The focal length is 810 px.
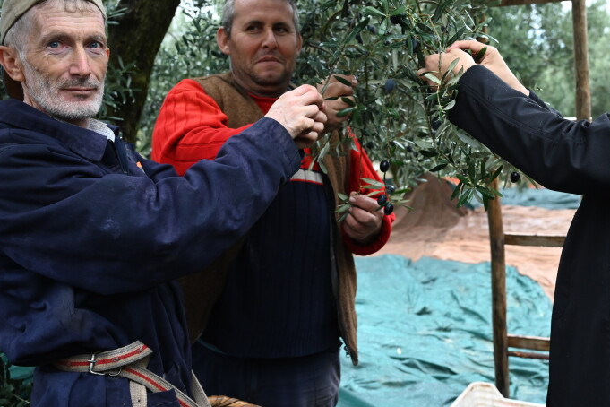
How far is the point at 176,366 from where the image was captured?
2.21 meters

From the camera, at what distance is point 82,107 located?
2.16 m

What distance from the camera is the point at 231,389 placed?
3.03 metres

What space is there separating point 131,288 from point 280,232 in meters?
1.04

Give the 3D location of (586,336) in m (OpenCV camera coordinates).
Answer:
(0.71, 0.34, 2.02)

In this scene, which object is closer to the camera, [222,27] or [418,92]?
[418,92]

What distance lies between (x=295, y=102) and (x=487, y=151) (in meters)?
0.54

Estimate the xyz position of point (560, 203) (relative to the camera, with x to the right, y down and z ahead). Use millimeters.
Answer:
(4850, 16, 15059)

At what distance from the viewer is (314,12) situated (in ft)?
11.8

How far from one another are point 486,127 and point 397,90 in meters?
0.35

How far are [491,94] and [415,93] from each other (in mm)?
247

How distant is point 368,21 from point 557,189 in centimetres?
64

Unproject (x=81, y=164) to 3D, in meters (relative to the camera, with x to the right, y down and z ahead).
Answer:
(-0.54, -0.10, 2.04)

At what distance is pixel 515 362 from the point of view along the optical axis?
648 centimetres

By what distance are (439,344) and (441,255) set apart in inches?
168

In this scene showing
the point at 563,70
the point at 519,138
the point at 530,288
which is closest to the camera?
the point at 519,138

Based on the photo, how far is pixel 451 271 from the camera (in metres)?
9.93

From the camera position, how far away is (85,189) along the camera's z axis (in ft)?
6.37

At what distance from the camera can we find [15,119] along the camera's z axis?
2.11 m

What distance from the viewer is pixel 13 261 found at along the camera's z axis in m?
2.04

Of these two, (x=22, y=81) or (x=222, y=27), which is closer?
(x=22, y=81)

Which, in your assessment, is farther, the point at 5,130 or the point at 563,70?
the point at 563,70

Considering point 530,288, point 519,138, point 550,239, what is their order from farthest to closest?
point 530,288 → point 550,239 → point 519,138
